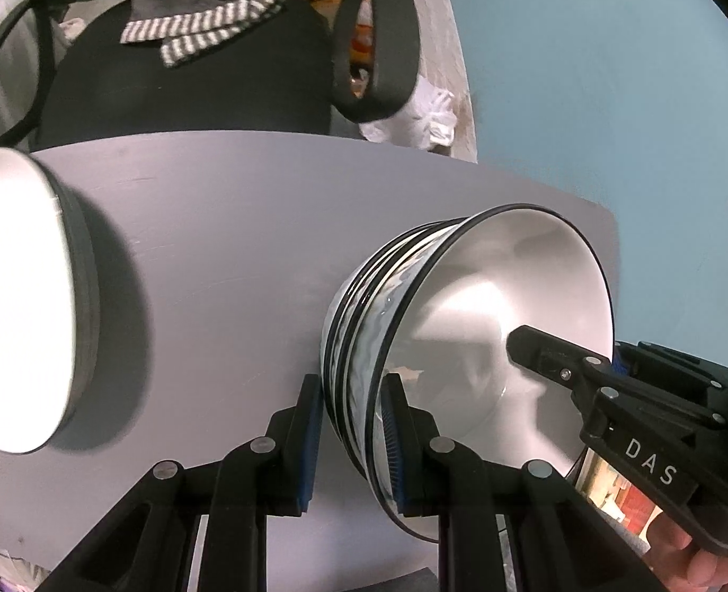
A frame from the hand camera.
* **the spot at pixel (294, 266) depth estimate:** 183 mm.
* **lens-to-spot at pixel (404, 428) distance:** 82 mm.
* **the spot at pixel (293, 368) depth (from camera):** 187 mm.
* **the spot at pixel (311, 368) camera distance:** 191 mm.
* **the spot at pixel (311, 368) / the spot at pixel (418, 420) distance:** 115 mm.
